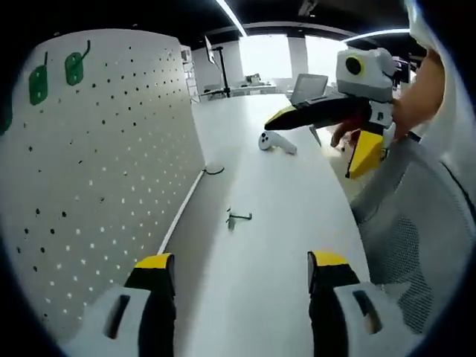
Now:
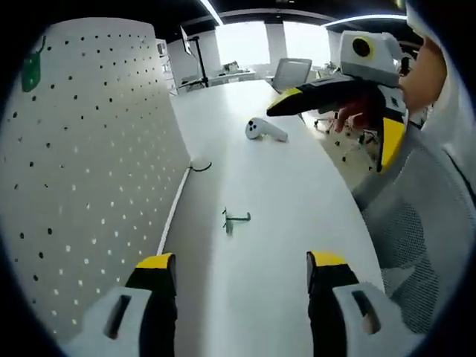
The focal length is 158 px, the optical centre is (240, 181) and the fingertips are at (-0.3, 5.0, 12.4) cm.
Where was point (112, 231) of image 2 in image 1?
[120, 225]
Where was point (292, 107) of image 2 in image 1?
[288, 123]
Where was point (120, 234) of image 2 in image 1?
[127, 228]
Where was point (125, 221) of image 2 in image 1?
[133, 217]
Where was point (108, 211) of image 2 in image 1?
[117, 207]
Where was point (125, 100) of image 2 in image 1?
[151, 106]
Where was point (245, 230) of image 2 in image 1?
[246, 228]
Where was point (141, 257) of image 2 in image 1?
[142, 255]
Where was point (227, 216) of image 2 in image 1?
[231, 213]
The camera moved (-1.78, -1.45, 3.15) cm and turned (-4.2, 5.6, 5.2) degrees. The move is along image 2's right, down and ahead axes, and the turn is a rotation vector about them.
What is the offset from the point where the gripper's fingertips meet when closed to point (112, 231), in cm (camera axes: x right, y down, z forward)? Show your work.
Same point in image 1: (120, 225)
Lens distortion: too large to triangulate
Depth ≈ 13.2 cm
Right of the camera ≈ -14.9 cm
Down from the camera ≈ 5.9 cm
From the fingertips = (right, down, depth) − fingertips = (-14.9, 5.9, 13.2) − (-0.3, 5.0, 12.4) = (-14.6, 0.9, 0.8) cm
If I closed now, would that point be between the fingertips? no
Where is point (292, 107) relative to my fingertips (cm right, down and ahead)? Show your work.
Same point in image 1: (288, 123)
Lens distortion: too large to triangulate
Depth ≈ 14.7 cm
Right of the camera ≈ 5.6 cm
Down from the camera ≈ -7.8 cm
From the fingertips = (right, down, depth) − fingertips = (5.6, -7.8, 14.7) − (-0.3, 5.0, 12.4) = (5.9, -12.8, 2.3) cm
If I closed now, would that point be between the fingertips? no
